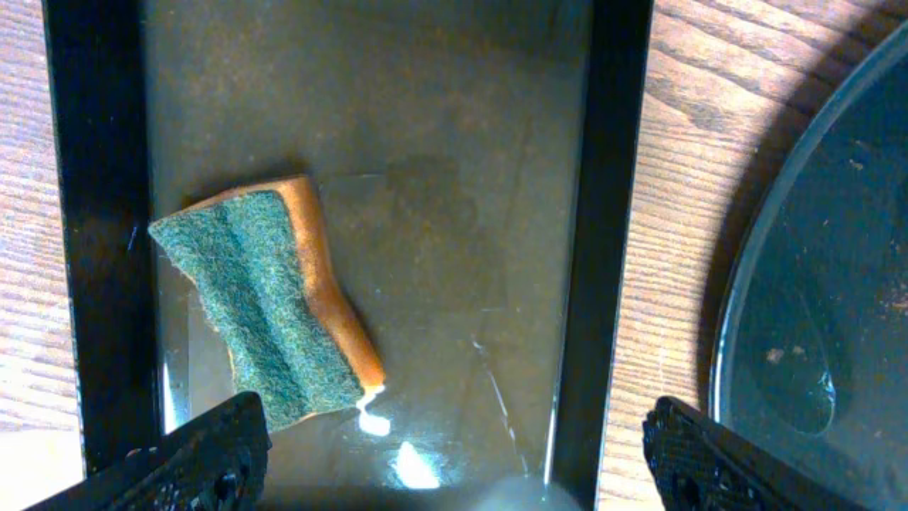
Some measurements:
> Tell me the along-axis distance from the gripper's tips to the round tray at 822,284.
Roughly 11.4 centimetres ahead of the tips.
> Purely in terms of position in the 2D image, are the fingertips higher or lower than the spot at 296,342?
The fingertips are lower in the 2D image.
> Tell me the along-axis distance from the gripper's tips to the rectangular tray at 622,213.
Roughly 8.5 centimetres ahead of the tips.
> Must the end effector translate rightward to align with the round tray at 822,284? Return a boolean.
true
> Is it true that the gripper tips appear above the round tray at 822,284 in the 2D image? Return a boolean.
False.
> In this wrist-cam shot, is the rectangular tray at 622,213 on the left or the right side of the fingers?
From what I can see, right.
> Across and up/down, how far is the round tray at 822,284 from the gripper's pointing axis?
Go 17.0 centimetres right and 3.3 centimetres down.
